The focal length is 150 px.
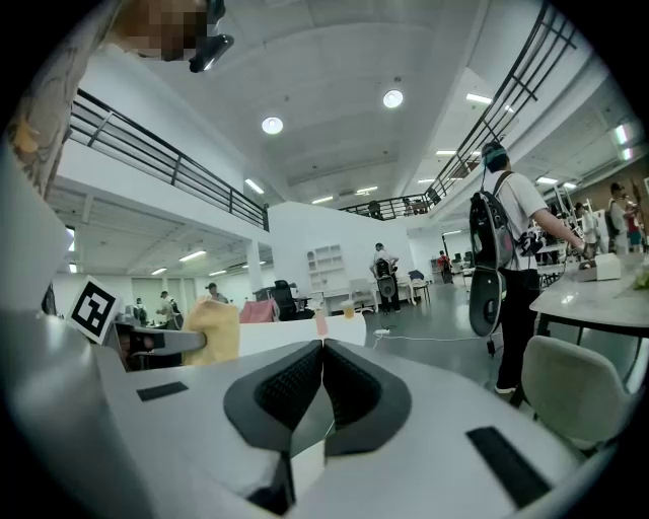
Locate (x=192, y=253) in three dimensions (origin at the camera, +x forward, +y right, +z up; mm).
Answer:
(3213, -3443, 205)

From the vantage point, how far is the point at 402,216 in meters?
5.494

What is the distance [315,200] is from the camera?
7.867 meters

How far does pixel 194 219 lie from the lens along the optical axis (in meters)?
1.999

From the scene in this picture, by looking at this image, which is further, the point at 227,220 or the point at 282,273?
the point at 282,273

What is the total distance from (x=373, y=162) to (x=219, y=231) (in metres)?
6.722

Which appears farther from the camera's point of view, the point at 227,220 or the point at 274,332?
the point at 227,220

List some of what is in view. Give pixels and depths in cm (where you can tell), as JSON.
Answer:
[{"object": "pale chair", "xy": [569, 389]}, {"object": "cloth", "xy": [212, 329], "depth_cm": 18.9}]

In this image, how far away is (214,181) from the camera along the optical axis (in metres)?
2.757

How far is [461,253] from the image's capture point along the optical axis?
5.932m

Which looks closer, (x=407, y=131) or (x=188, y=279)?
(x=407, y=131)

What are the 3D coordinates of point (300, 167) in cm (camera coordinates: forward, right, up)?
(575.7, -102.0, 395.1)

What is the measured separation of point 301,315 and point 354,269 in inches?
74.13

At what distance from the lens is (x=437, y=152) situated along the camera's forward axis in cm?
490.1

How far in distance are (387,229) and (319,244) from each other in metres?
1.902

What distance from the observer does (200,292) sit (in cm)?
590.0

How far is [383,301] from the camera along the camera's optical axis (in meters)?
3.321

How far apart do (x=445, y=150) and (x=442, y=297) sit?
6.369 meters
